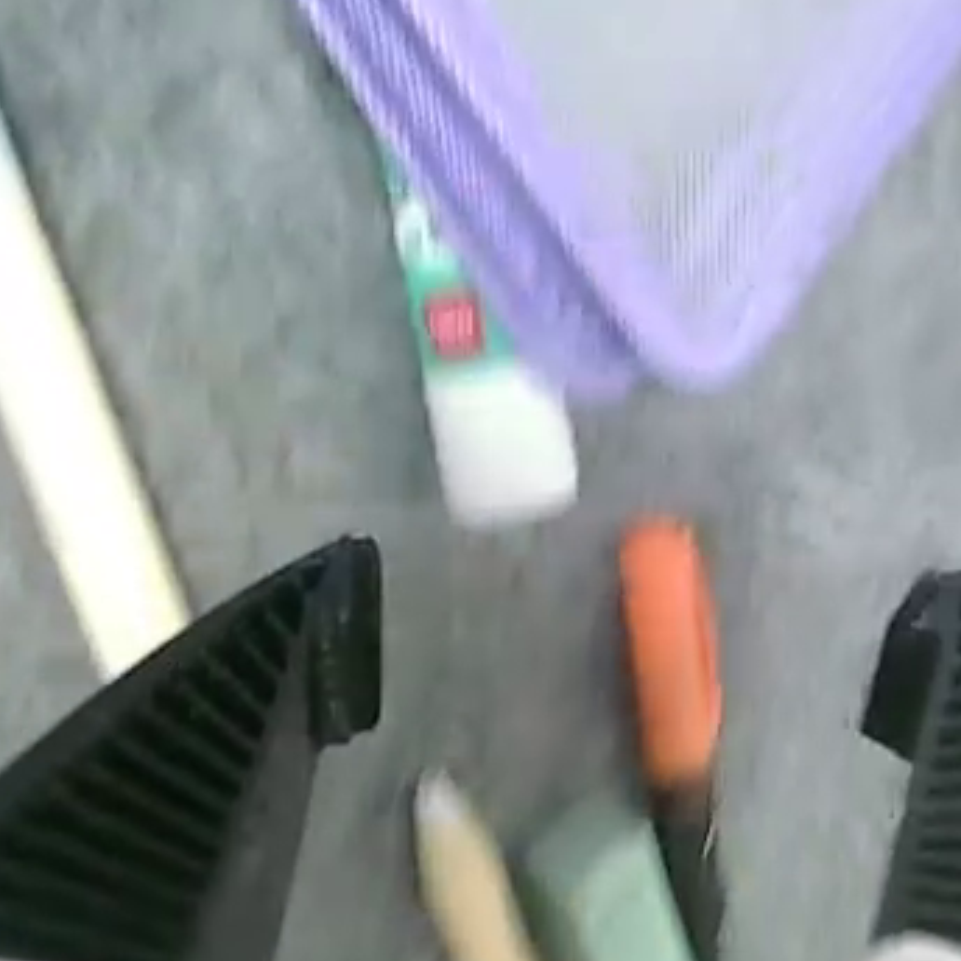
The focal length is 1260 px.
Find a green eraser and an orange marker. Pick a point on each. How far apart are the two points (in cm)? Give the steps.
Green eraser: at (604, 917), depth ≈ 21.1 cm
Orange marker: at (666, 607), depth ≈ 21.6 cm
Gap in the image plane ≈ 5.2 cm
Depth gap = 21.6 - 21.1 = 0.5 cm
Total distance = √(gap in the image plane² + depth gap²) = √(5.2² + 0.5²) = 5.2 cm
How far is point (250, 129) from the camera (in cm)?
18.1
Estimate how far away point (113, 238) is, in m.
0.172
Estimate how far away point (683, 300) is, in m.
0.224
